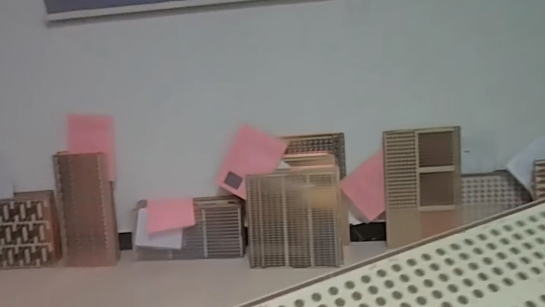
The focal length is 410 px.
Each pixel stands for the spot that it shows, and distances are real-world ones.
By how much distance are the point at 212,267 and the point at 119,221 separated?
0.46 m

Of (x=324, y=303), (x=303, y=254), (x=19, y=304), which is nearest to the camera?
(x=324, y=303)

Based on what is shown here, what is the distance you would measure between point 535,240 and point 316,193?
1239 mm

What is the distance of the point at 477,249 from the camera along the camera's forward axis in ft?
1.38

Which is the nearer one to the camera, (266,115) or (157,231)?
(157,231)

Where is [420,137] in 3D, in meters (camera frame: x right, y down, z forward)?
(0.581, -0.064, 1.617)

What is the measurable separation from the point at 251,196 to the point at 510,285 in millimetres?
1338

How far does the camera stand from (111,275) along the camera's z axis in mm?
1776

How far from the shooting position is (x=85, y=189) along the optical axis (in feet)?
5.80

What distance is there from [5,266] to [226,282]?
3.267 ft

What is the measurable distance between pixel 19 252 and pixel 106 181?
0.52 m

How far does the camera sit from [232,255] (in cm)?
173.4

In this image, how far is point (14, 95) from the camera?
1.96 metres

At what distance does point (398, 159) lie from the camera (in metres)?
1.66

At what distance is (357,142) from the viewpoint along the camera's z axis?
2.01 meters

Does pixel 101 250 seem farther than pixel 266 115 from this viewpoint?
No

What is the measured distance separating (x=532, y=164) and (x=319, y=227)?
0.82 m

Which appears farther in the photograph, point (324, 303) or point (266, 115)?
point (266, 115)

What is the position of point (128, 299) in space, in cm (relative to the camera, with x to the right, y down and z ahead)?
(-61.5, 62.4, 176.2)

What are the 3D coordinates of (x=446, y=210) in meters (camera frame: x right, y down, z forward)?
(0.697, 0.229, 1.654)

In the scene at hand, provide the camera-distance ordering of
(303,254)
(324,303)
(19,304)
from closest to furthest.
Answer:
(324,303) → (303,254) → (19,304)

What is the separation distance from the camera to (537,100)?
5.066ft

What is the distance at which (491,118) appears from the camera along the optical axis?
1651 millimetres
